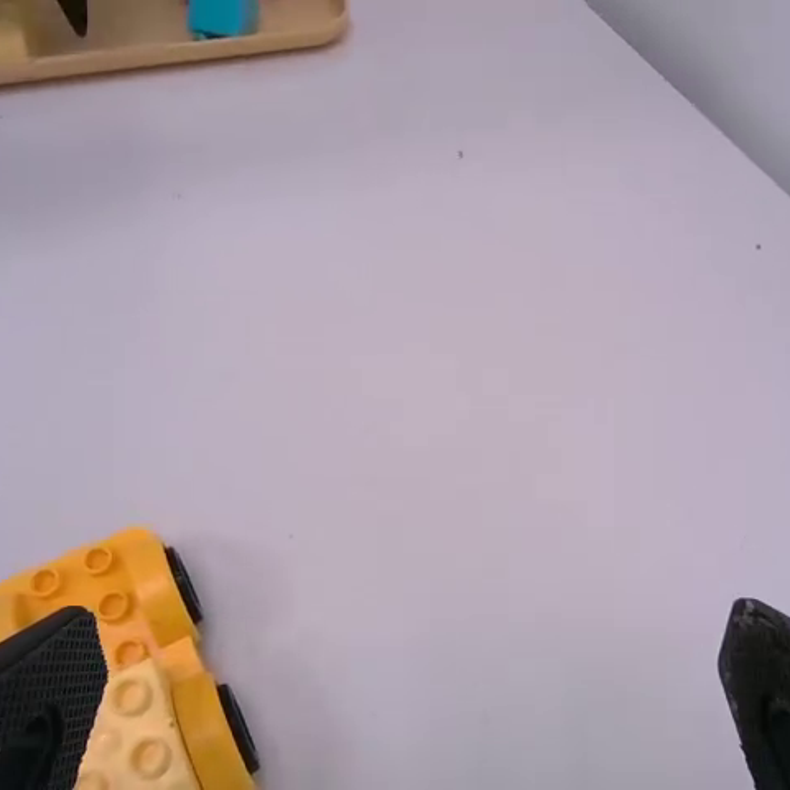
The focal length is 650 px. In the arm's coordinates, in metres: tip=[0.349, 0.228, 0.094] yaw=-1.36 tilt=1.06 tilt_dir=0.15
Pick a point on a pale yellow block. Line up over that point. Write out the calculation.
Pale yellow block: at (134, 749)
Going straight down, the gripper lands at: (363, 750)
Offset right in the picture ≈ -0.060 m
Offset up in the picture ≈ -0.004 m
Picture right, in the arm's axes = (cos(yaw), sin(yaw)) = (cos(-1.36), sin(-1.36)) = (0.209, -0.978)
Picture up, in the arm's axes = (-sin(yaw), cos(yaw)) = (0.978, 0.209)
Move = offset right × picture right + offset up × picture up = -0.060 × (0.209, -0.978) + (-0.004) × (0.978, 0.209) = (-0.016, 0.058) m
New position = tip + move = (0.349, 0.228) + (-0.016, 0.058) = (0.333, 0.286) m
Distance to move = √((-0.016)² + 0.058²) = 0.060 m
Lined up already (within 0.02 m)? 0.060 ≥ 0.02, so no
